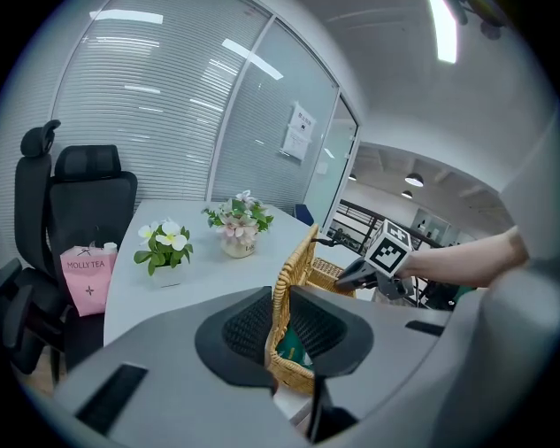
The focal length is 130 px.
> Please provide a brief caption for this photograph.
Office table with flowers and a wicker basket
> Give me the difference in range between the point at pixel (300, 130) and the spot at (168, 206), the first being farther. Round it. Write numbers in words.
Fifty centimetres
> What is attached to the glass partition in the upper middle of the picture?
White sheets resembling paper
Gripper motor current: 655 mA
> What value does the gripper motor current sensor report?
The gripper motor current sensor reports 655 mA.
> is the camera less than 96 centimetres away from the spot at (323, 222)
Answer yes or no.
No
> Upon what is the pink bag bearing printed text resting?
The pink bag is resting on the seat of a black office chair.
